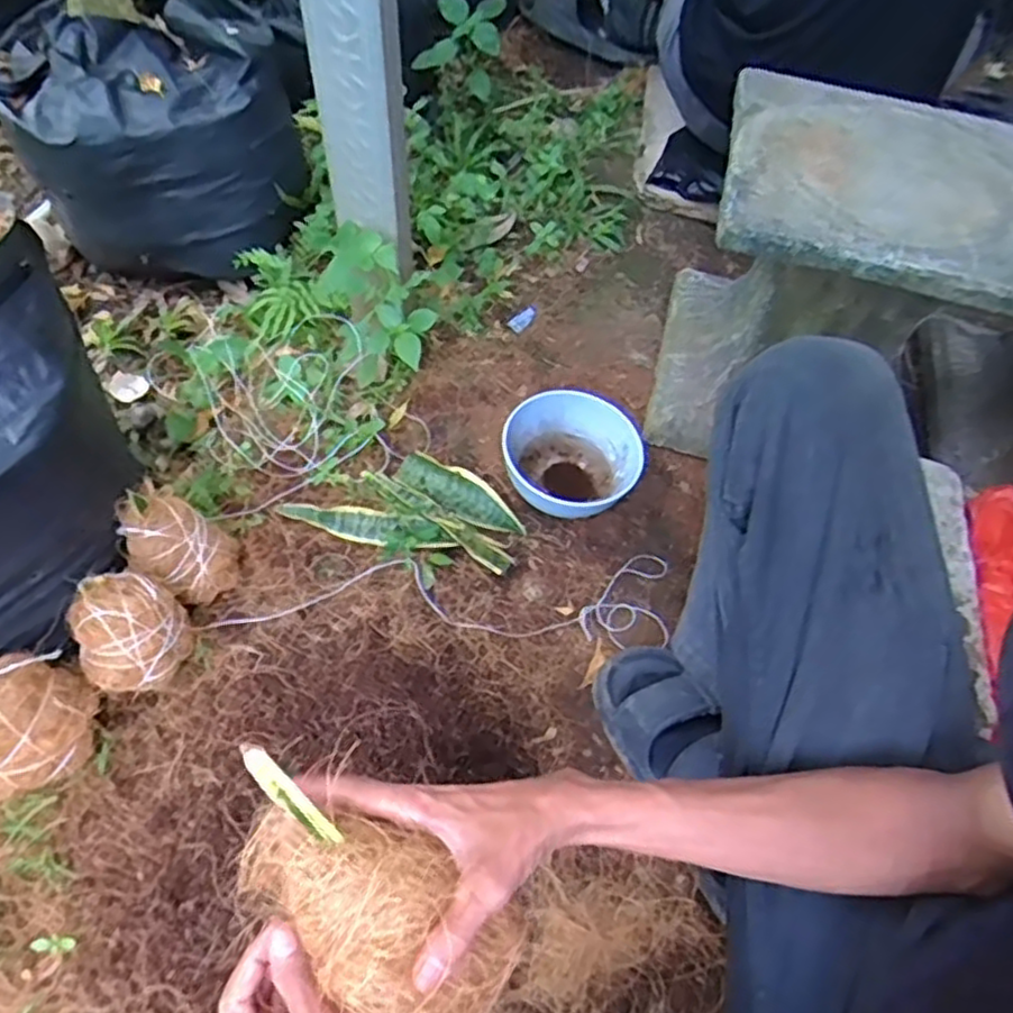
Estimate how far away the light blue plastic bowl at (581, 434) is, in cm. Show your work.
Edge pixels: (501, 452), (648, 453)
Physical span: about 15.6 cm
Span in pixels = sqrt((648 - 501)^2 + (453 - 452)^2) = 147 px
Focal length: about 750 px
Distance from the camera = focal length * physical span / span in pixels = 750 * 15.6 / 147 = 79.6 cm
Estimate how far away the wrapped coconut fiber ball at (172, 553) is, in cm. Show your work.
Edge pixels: (122, 509), (235, 586)
Physical span: about 12.7 cm
Span in pixels = sqrt((235 - 122)^2 + (586 - 509)^2) = 137 px
Distance from the camera = focal length * physical span / span in pixels = 750 * 12.7 / 137 = 69.5 cm
